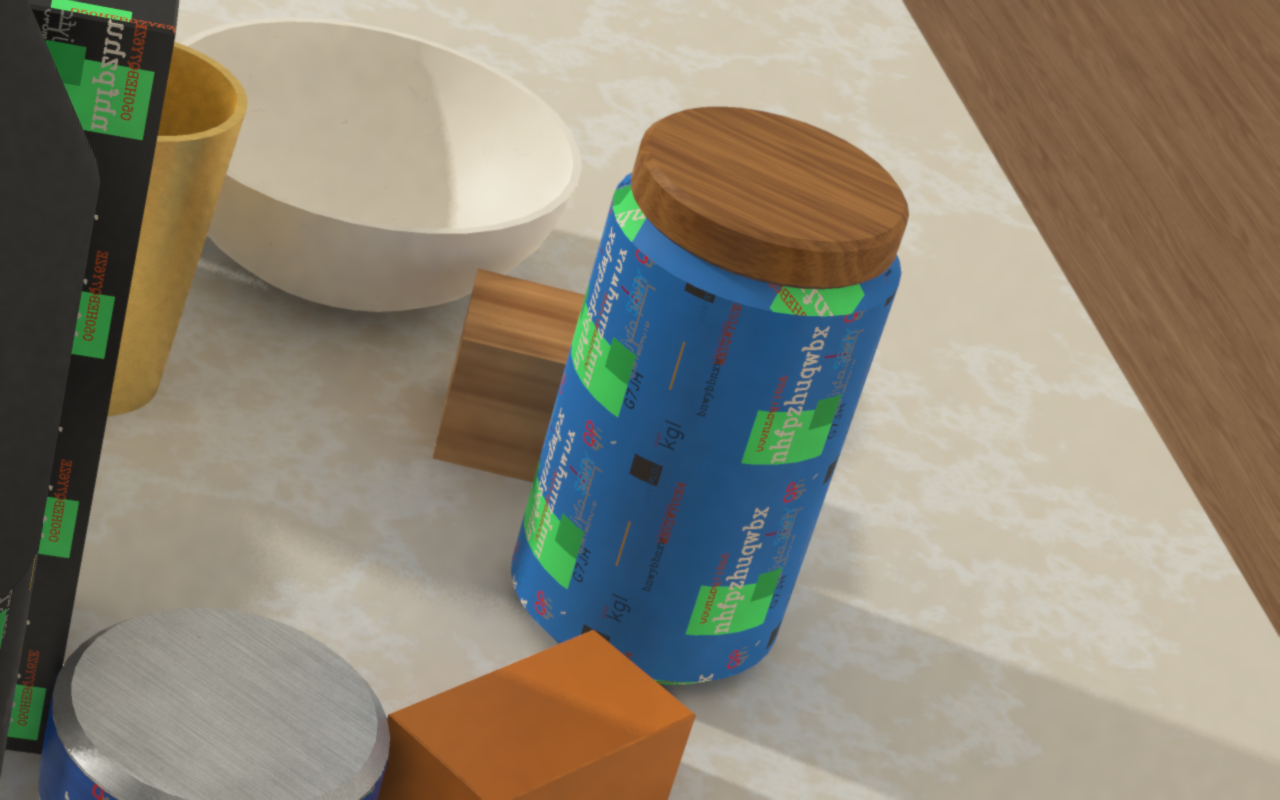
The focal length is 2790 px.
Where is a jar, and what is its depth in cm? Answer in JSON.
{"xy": [709, 389], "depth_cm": 74.8}
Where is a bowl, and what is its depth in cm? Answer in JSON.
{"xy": [381, 164], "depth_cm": 100.1}
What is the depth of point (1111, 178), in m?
2.678
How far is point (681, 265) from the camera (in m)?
0.738
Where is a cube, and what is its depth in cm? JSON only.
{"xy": [507, 375], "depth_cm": 85.9}
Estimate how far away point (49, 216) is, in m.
0.479
